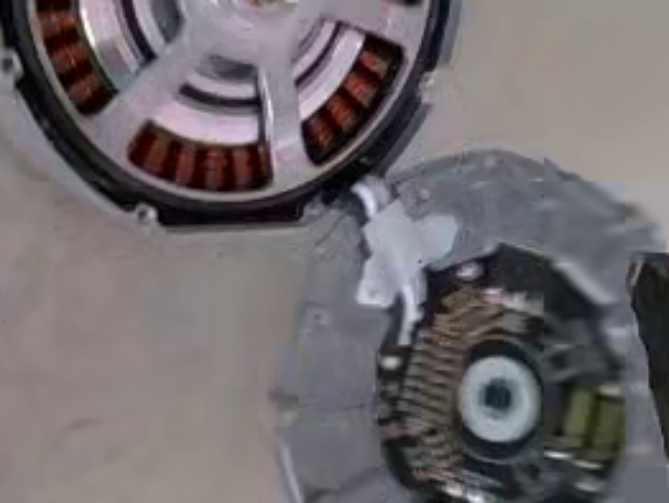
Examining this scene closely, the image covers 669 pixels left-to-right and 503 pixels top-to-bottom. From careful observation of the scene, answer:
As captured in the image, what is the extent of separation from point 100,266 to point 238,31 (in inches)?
1.93

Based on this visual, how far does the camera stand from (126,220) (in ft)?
0.591

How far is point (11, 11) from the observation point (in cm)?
16.2

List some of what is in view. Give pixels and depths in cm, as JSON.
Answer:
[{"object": "lid", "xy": [488, 409], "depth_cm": 15.3}]

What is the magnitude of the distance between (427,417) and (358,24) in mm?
75

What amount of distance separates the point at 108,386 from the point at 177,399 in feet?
0.047

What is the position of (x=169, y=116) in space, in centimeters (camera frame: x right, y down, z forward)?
(-2.9, -2.4, 17.6)

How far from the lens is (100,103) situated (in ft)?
0.561

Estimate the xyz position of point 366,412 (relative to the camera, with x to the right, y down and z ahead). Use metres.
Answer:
(0.004, 0.024, 0.156)

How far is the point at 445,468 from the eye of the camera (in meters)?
0.154

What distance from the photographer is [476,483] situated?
15.3cm

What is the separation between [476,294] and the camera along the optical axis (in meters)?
0.155

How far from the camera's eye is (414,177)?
15.9 cm

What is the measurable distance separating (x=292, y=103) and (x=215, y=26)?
2.0 centimetres

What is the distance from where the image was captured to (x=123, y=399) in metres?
0.187
